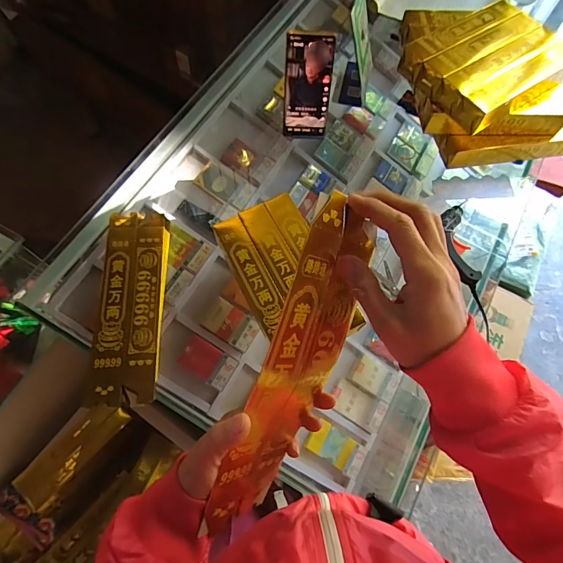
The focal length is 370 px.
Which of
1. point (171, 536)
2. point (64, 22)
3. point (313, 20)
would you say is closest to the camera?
point (171, 536)

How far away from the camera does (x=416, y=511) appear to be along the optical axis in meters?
1.216

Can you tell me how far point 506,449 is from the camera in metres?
0.246

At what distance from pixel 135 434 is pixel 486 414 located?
817mm

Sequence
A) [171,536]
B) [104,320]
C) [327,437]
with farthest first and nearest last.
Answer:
[327,437] > [104,320] > [171,536]

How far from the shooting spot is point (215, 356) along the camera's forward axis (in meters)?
0.619

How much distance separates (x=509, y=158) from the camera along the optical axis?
65.0cm

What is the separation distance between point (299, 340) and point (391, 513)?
27.8 centimetres

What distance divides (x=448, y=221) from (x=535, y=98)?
0.801ft

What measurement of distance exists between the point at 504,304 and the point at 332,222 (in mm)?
707

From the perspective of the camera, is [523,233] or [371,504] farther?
[523,233]

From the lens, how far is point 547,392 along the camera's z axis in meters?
0.269

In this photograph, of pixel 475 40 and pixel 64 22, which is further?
pixel 64 22

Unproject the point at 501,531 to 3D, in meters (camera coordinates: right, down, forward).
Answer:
(0.171, 0.194, 0.291)

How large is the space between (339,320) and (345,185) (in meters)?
0.508

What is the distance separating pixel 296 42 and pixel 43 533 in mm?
1087

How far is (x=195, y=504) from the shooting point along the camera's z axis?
11.25 inches

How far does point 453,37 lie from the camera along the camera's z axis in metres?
0.582

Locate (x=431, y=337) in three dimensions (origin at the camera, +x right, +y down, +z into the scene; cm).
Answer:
(10.2, 3.8, 25.4)

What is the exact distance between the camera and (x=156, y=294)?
1.743 feet

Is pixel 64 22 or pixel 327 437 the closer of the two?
pixel 327 437

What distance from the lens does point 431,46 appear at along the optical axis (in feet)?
1.891

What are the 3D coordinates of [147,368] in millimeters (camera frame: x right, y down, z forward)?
(-175, 113, 489)
